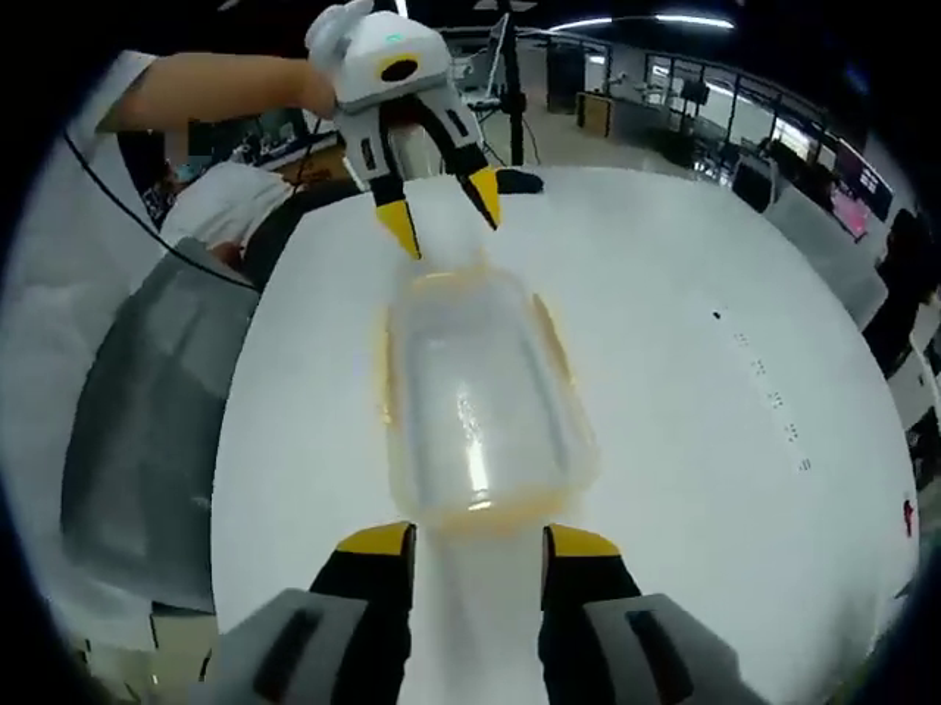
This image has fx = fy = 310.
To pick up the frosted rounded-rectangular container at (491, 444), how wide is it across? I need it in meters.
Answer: I'd put it at 0.158 meters.
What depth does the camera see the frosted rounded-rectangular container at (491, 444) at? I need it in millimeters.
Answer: It's 232 millimeters away.
